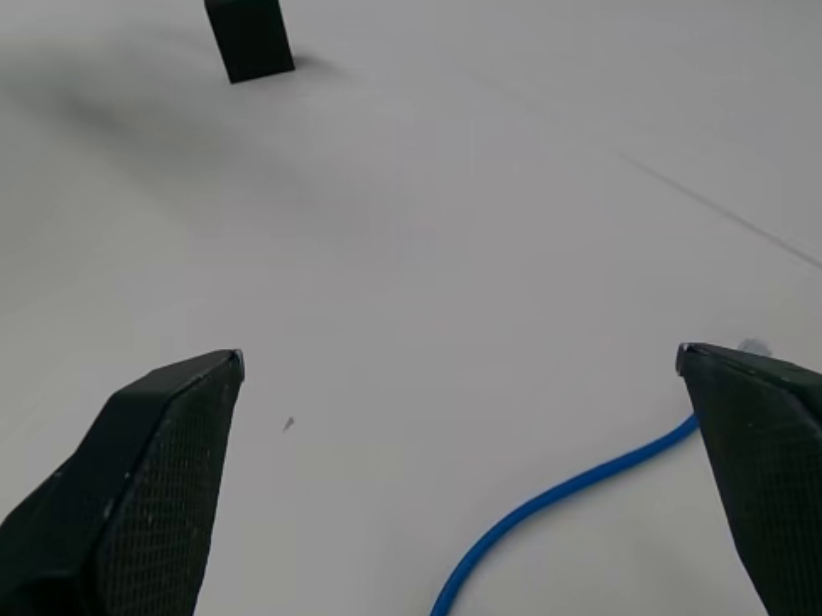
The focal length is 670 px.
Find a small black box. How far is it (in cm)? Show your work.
Position in the image: (243, 12)
Edge pixels: (216, 39), (283, 22)
Size in pixels = sqrt((283 - 216)^2 + (39 - 22)^2) = 69 px
True size ≈ 4.2 cm
Distance from the camera = focal length * true size / size in pixels = 670 * 4.2 / 69 = 40.8 cm
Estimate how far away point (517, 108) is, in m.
0.369
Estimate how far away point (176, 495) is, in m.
0.073
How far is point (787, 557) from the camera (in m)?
0.073
